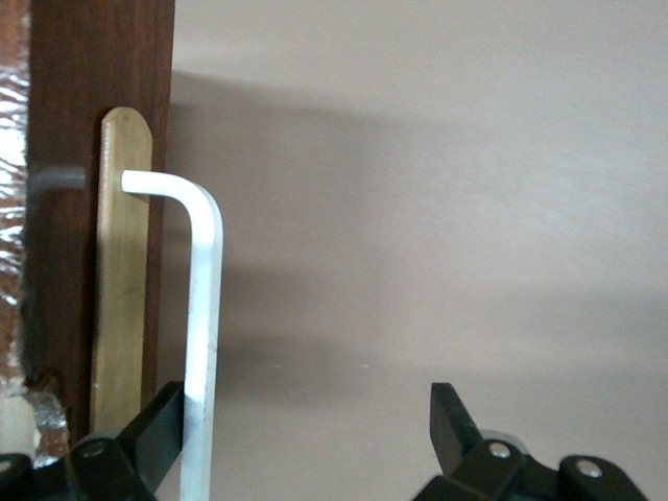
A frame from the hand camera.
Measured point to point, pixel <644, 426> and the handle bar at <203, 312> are 31.2 centimeters apart.
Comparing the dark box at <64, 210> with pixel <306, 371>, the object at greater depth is pixel <306, 371>.
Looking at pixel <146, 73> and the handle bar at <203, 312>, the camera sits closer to the handle bar at <203, 312>.
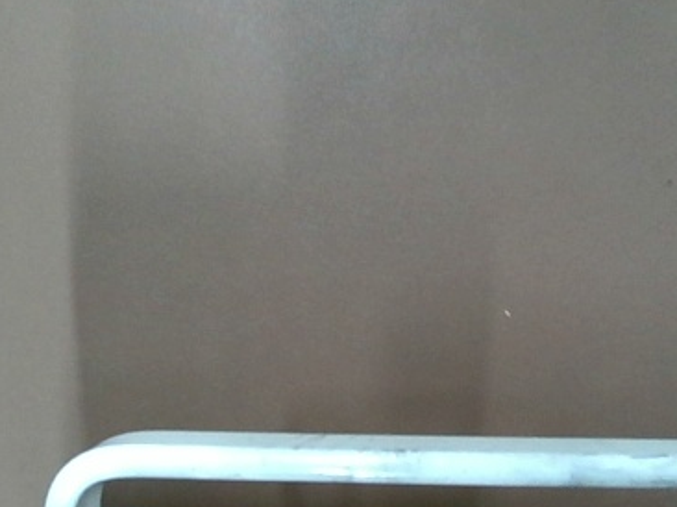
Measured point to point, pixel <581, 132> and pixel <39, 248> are 22.8 centimeters apart.
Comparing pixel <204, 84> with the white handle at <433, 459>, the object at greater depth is pixel <204, 84>.
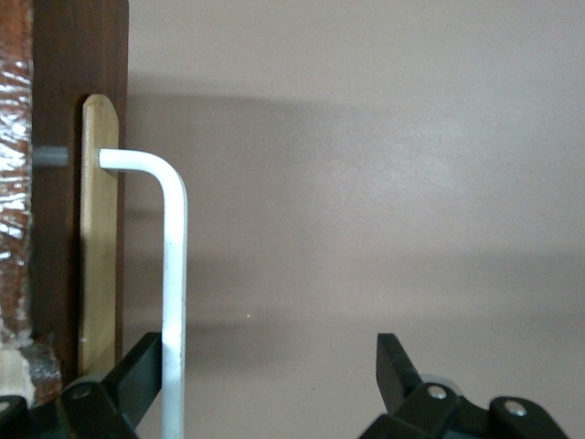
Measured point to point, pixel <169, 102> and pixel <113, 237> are 16.9 centimeters apart.
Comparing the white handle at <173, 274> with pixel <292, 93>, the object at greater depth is pixel <292, 93>.
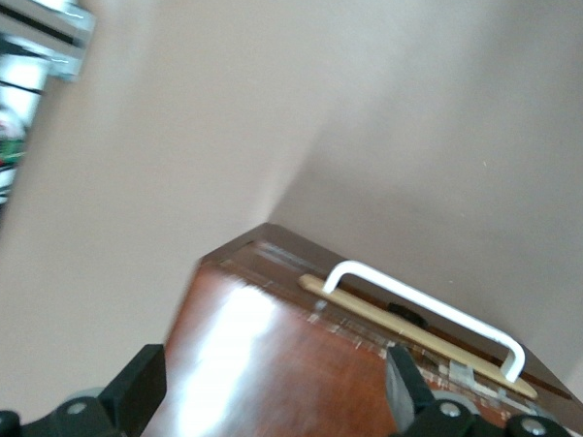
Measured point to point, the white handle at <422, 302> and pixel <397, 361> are 17.6 centimeters apart.
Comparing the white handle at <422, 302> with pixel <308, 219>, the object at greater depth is pixel <308, 219>.
